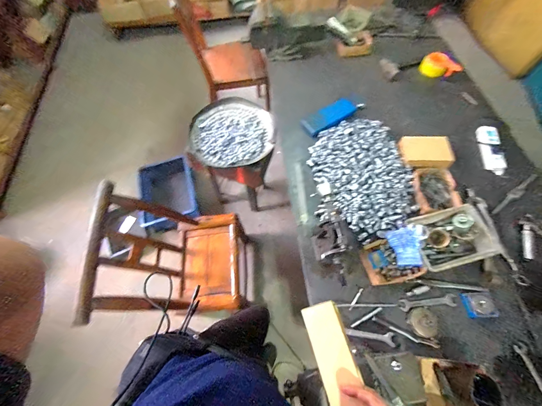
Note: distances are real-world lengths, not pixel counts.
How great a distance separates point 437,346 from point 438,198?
0.480 meters

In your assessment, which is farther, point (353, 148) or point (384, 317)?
point (353, 148)

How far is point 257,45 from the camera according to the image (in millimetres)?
1227

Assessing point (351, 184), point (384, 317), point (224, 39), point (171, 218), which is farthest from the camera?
point (224, 39)

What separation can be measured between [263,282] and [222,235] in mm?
454

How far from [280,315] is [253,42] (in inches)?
56.13

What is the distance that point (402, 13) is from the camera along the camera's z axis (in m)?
1.363

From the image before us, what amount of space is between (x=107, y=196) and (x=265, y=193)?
94.6 cm

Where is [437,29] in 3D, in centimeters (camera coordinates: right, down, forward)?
(95.9, -100.0, 138.9)

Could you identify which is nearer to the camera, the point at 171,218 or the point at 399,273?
the point at 399,273

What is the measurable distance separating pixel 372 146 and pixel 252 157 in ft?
1.626

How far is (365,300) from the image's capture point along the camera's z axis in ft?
2.433

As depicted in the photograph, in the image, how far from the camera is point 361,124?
102.6 cm

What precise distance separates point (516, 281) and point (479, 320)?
0.174 meters

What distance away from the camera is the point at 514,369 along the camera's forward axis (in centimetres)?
66.5

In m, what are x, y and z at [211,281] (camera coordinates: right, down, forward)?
(-0.246, 0.323, 0.996)

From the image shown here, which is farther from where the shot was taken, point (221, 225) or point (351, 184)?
point (221, 225)

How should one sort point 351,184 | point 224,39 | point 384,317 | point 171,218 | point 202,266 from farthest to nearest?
point 224,39 > point 171,218 > point 202,266 > point 351,184 > point 384,317

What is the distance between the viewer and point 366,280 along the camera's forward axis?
2.500 ft

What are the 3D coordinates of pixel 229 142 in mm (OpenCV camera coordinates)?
(-186, -269, 1067)

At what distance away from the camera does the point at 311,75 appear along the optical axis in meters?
1.301

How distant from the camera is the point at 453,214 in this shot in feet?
2.660

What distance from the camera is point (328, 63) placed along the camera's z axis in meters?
1.266
